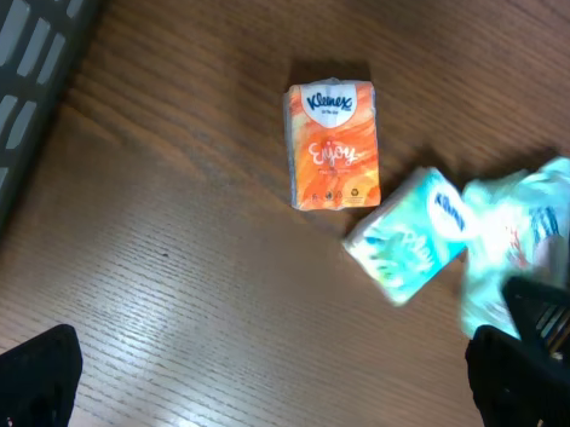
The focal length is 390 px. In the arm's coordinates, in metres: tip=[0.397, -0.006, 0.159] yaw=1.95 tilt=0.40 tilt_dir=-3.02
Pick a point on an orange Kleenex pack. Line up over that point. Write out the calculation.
Orange Kleenex pack: at (328, 105)
Spot straight below the gripper: (241, 244)
Offset right in the image ≈ 0.049 m
Offset up in the image ≈ 0.086 m
Image right, in the arm's axes = (cos(yaw), sin(yaw)) = (cos(1.95), sin(1.95)) = (-0.370, 0.929)
Image up, in the arm's axes = (-sin(yaw), cos(yaw)) = (-0.929, -0.370)
Move = offset right × image right + offset up × image up = 0.049 × (-0.370, 0.929) + 0.086 × (-0.929, -0.370) = (-0.098, 0.014) m
Target = tip + move = (0.397, -0.006) + (-0.098, 0.014) = (0.299, 0.008) m
Length of the move = √((-0.098)² + 0.014²) = 0.099 m
Already lined up (within 0.02 m)? 0.099 ≥ 0.02, so no
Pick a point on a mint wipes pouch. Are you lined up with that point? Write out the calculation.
Mint wipes pouch: at (403, 243)
Spot straight below the gripper: (241, 244)
Offset right in the image ≈ 0.097 m
Offset up in the image ≈ 0.005 m
Image right, in the arm's axes = (cos(yaw), sin(yaw)) = (cos(1.95), sin(1.95)) = (-0.370, 0.929)
Image up, in the arm's axes = (-sin(yaw), cos(yaw)) = (-0.929, -0.370)
Move = offset right × image right + offset up × image up = 0.097 × (-0.370, 0.929) + 0.005 × (-0.929, -0.370) = (-0.041, 0.088) m
Target = tip + move = (0.397, -0.006) + (-0.041, 0.088) = (0.356, 0.082) m
Length of the move = √((-0.041)² + 0.088²) = 0.097 m
Lined up (within 0.02 m)? 0.097 ≥ 0.02, so no
